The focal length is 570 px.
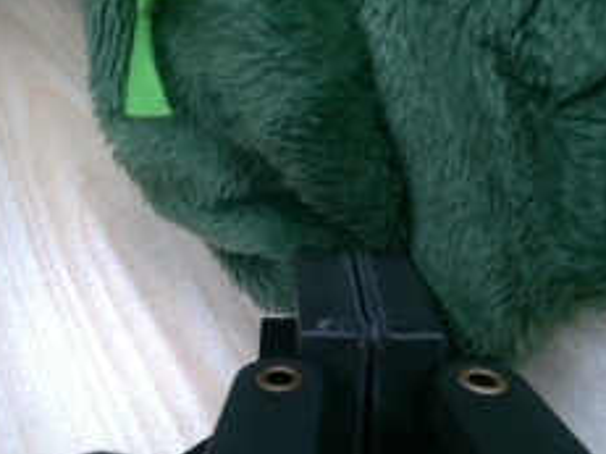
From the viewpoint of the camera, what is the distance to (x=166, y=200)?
0.305 feet

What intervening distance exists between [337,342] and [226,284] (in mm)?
59

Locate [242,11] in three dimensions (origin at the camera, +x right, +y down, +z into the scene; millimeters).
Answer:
(-10, -34, 91)

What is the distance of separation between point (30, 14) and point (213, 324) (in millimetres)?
121

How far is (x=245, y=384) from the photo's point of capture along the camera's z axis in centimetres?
6.7

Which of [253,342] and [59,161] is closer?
[253,342]

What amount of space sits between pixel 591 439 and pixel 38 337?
0.117 m

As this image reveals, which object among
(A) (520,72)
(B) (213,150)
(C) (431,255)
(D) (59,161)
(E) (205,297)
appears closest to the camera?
(A) (520,72)

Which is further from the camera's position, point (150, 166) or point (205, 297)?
point (205, 297)

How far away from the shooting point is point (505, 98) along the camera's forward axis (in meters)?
0.066

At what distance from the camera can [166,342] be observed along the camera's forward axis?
4.85 inches

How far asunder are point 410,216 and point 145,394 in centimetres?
6.9

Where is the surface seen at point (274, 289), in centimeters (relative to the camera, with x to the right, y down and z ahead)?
(-0.5, 1.1, 10.1)

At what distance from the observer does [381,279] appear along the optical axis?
8.4cm

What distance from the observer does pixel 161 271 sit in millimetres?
131

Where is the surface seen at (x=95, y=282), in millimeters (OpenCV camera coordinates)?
(-49, 13, 132)

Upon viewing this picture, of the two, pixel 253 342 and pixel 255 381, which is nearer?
pixel 255 381

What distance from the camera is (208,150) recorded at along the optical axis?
106 mm

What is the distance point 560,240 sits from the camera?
0.278ft

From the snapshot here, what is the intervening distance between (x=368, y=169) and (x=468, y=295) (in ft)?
0.080

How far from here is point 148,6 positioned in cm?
9.7

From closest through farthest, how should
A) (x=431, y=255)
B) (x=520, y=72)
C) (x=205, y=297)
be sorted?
(x=520, y=72) → (x=431, y=255) → (x=205, y=297)
